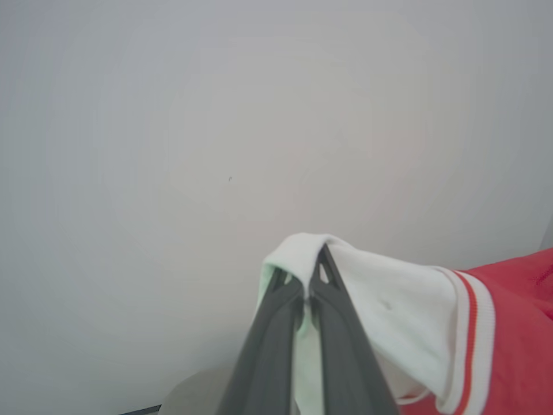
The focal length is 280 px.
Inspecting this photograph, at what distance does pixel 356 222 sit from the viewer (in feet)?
1.77

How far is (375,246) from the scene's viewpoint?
1.877 ft

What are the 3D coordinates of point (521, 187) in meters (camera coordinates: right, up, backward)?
(0.512, 0.042, -0.531)

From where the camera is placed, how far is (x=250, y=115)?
42.5cm

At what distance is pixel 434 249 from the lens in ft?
1.95

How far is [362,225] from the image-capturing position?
544 millimetres

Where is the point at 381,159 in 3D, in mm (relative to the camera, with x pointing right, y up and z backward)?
(183, 84, -478)

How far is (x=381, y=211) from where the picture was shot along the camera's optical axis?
53.3cm

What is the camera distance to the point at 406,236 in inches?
22.31

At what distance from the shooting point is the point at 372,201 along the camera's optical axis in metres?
0.52

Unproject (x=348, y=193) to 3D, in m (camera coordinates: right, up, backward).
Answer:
(0.131, 0.025, -0.508)

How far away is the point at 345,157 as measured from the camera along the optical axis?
0.47m
